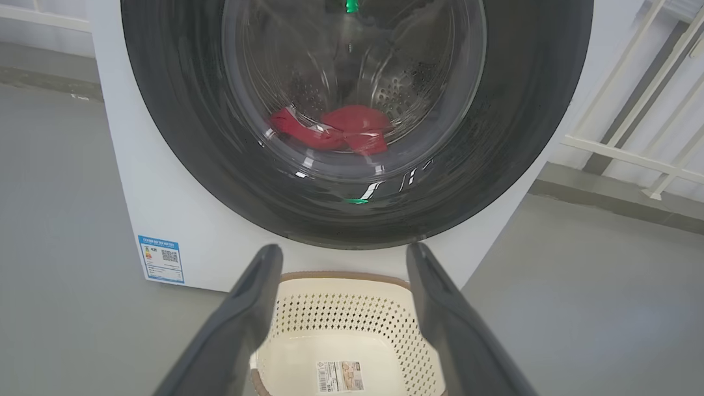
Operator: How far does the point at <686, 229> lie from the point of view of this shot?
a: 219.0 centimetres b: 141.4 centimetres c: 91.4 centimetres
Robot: b
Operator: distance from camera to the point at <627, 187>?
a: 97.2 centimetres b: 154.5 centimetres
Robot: b
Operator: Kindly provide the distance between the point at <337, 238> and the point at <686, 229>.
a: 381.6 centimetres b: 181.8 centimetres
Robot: b
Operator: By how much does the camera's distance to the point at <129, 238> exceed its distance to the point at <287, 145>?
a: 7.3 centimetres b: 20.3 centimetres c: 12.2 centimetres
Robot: b
